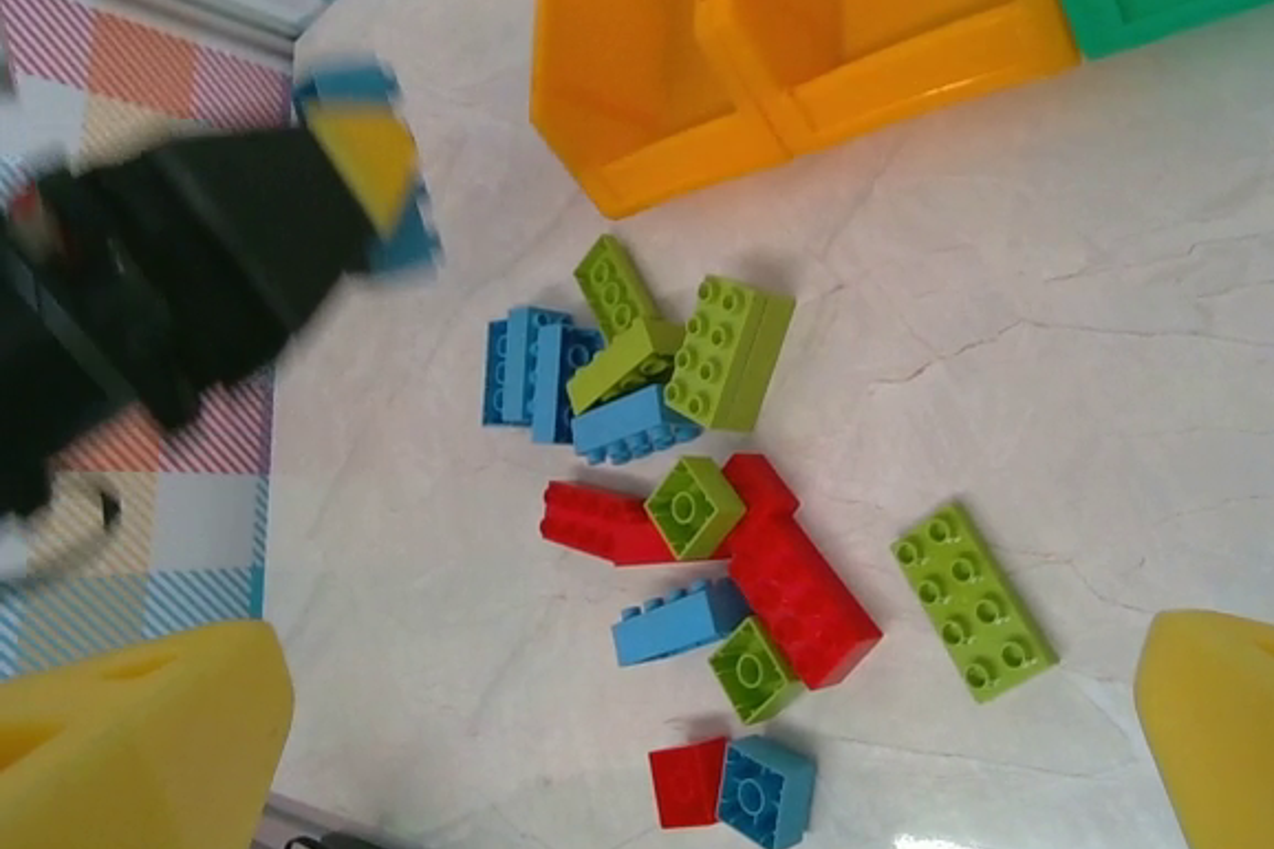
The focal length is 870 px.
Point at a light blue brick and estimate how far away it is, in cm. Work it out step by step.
Position in the image: (679, 620)
Endpoints: (667, 595), (689, 650)
Size in pixels = √((689 − 667)² + (650 − 595)²) = 59 px
Physical size ≈ 2.5 cm
Distance = focal length × physical size ÷ size in pixels = 870 × 2.5 ÷ 59 = 36.9 cm
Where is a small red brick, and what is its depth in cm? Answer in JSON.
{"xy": [688, 781], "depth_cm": 37.0}
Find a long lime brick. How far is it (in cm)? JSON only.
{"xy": [970, 603], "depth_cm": 30.9}
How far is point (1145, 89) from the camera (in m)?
0.299
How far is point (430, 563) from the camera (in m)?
0.574
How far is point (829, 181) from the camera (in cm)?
38.8
